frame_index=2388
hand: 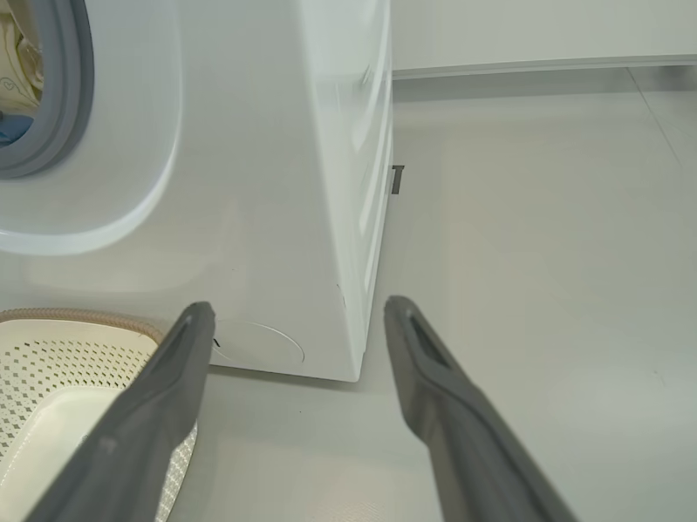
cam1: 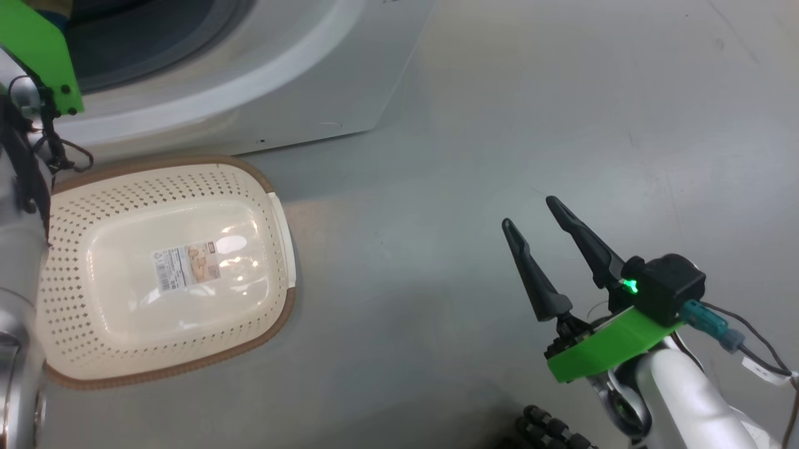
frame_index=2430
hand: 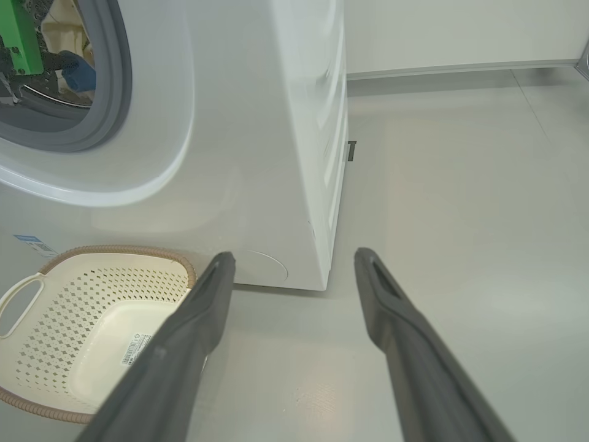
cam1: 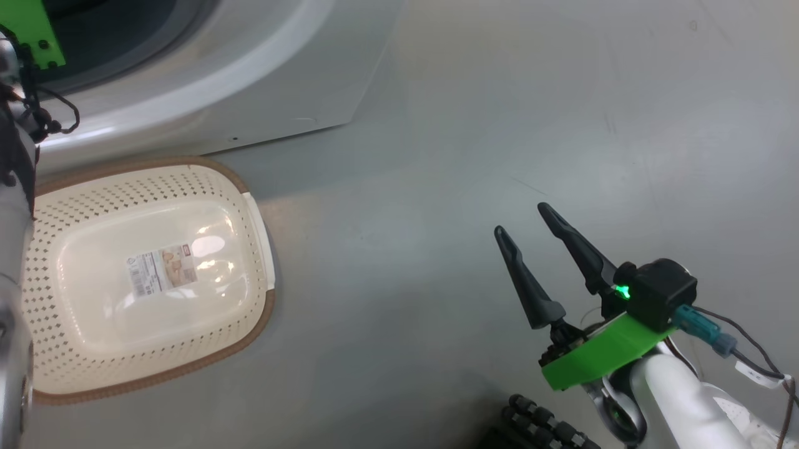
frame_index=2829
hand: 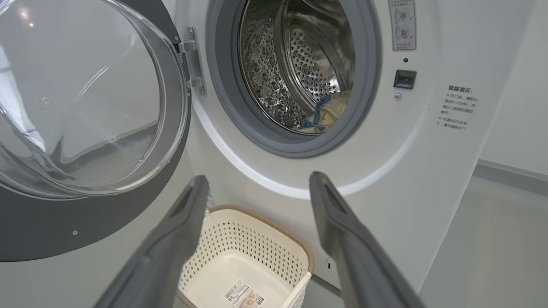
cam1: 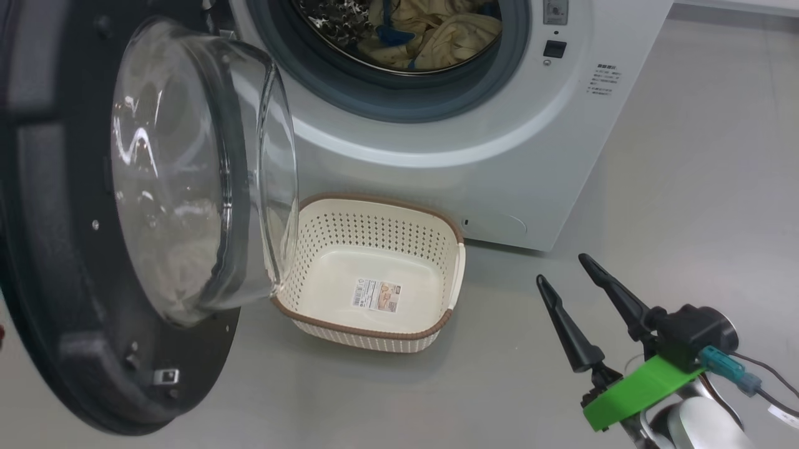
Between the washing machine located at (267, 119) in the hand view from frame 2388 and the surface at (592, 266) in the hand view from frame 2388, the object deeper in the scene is the surface at (592, 266) in the hand view from frame 2388.
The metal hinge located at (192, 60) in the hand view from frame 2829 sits fifty-one centimetres from the camera.
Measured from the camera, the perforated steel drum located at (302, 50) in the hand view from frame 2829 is seventy centimetres away.
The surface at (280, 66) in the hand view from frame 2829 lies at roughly seventy-two centimetres from the camera.
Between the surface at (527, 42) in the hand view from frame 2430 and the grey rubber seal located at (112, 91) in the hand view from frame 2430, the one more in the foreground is the grey rubber seal located at (112, 91) in the hand view from frame 2430.
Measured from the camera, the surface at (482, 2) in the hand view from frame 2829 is twenty-three centimetres away.
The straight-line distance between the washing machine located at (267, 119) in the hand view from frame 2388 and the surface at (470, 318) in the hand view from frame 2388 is forty-one centimetres.
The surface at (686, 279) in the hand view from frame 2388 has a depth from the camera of fifty-nine centimetres.
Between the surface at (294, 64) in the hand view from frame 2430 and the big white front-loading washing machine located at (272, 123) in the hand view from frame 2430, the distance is five centimetres.
